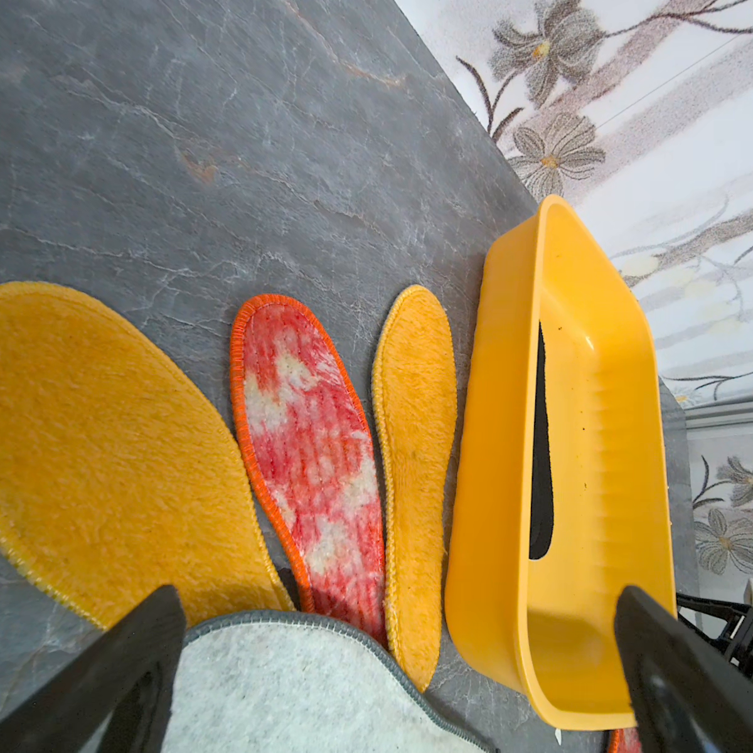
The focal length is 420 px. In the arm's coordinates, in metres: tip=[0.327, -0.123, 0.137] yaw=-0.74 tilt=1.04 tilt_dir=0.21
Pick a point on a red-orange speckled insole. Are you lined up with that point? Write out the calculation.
Red-orange speckled insole: pixel (299, 411)
Spot straight below the gripper: (206, 567)
Offset right in the picture ≈ 0.037 m
Offset up in the picture ≈ 0.066 m
Picture right, in the arm's axes = (cos(yaw), sin(yaw)) = (cos(-0.74), sin(-0.74)) = (0.738, -0.674)
Picture up, in the arm's axes = (-sin(yaw), cos(yaw)) = (0.674, 0.738)
Move = offset right · picture right + offset up · picture up = 0.037 · (0.738, -0.674) + 0.066 · (0.674, 0.738) = (0.072, 0.024) m
New position = tip + move = (0.327, -0.123) + (0.072, 0.024) = (0.399, -0.099) m
Length of the move = √(0.072² + 0.024²) = 0.076 m
Lined up (within 0.02 m)? 0.076 ≥ 0.02, so no
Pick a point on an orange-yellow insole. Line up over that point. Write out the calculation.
Orange-yellow insole: pixel (93, 448)
Spot straight below the gripper: (206, 567)
Offset right in the picture ≈ -0.046 m
Offset up in the picture ≈ 0.041 m
Picture right, in the arm's axes = (cos(yaw), sin(yaw)) = (cos(-0.74), sin(-0.74)) = (0.738, -0.674)
Picture up, in the arm's axes = (-sin(yaw), cos(yaw)) = (0.674, 0.738)
Move = offset right · picture right + offset up · picture up = -0.046 · (0.738, -0.674) + 0.041 · (0.674, 0.738) = (-0.006, 0.061) m
New position = tip + move = (0.327, -0.123) + (-0.006, 0.061) = (0.321, -0.062) m
Length of the move = √((-0.006)² + 0.061²) = 0.061 m
Lined up before the move (within 0.02 m)? 0.061 ≥ 0.02, so no
